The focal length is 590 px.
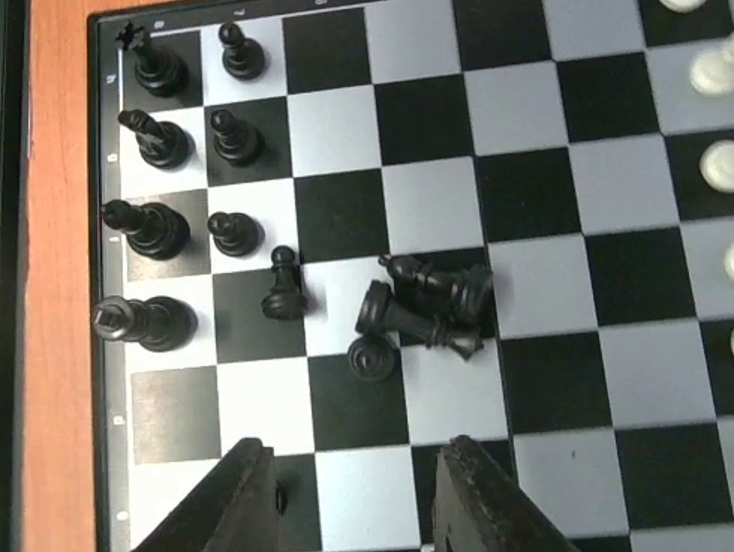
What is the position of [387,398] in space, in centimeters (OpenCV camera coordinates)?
(0.6, 4.0, 19.5)

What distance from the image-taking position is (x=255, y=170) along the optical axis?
209 mm

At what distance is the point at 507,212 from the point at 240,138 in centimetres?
9.5

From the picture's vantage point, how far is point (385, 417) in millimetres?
195

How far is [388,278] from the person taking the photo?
201 mm

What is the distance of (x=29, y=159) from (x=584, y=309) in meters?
0.22

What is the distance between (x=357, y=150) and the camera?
207 mm

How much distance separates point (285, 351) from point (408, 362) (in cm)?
4.2

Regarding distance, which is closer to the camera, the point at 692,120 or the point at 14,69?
the point at 692,120

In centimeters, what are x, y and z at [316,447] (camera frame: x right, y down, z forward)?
(-1.7, 5.7, 19.5)

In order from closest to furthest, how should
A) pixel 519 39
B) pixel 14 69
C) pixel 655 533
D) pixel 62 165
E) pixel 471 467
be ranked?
1. pixel 471 467
2. pixel 655 533
3. pixel 519 39
4. pixel 62 165
5. pixel 14 69

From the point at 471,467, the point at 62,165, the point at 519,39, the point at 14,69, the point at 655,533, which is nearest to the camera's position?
the point at 471,467

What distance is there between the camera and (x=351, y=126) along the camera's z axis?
0.685ft

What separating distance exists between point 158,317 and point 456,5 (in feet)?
0.50

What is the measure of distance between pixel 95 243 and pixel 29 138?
0.07 meters

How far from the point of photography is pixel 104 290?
0.21 m

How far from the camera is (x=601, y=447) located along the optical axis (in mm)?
189

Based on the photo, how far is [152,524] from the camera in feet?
0.64

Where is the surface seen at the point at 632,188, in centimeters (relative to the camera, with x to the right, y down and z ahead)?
(8.9, -3.0, 19.9)

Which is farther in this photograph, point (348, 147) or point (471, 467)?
point (348, 147)

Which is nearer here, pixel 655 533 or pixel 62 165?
pixel 655 533

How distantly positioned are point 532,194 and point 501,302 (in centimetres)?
3.9

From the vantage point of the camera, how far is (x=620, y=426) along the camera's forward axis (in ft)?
0.62
